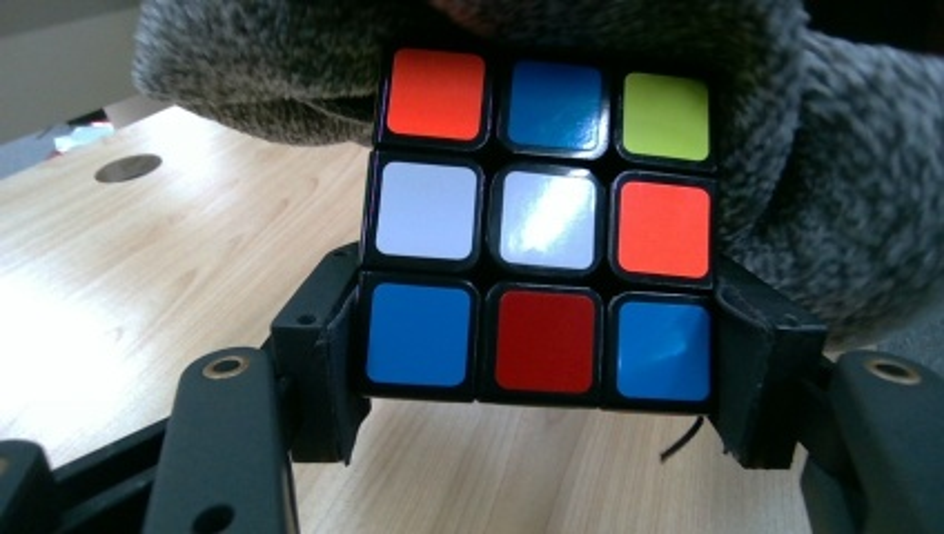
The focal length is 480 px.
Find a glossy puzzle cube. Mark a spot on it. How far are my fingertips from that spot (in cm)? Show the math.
Where the fingertips would meet: at (515, 294), depth ≈ 11.2 cm
Glossy puzzle cube: at (535, 288), depth ≈ 8.5 cm
Ahead = object depth − fingertip depth = 8.5 − 11.2 = -2.7 cm
Right of the fingertips ≈ 0.1 cm
Down from the fingertips ≈ -0.3 cm
Distance = √(ahead² + right² + down²) = √((-2.7)² + 0.1² + (-0.3)²) = 2.7 cm
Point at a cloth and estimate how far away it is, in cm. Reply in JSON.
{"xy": [824, 243], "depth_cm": 11.3}
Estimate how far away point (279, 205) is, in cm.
33.7
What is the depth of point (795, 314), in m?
0.074
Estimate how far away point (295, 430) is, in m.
0.076
